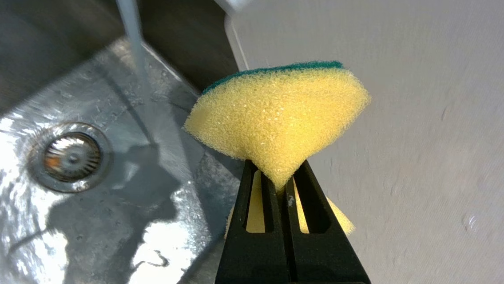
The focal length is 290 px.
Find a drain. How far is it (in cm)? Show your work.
Location: (69, 158)
Opposite edges: (58, 190), (82, 123)
Apparent size = sqrt((82 - 58)^2 + (190 - 123)^2) = 71 px
Physical size ≈ 10.6 cm
Distance = focal length * physical size / apparent size = 290 * 10.6 / 71 = 43.3 cm
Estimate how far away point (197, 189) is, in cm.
49.8
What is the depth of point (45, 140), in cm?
42.3
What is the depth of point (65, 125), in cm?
43.5
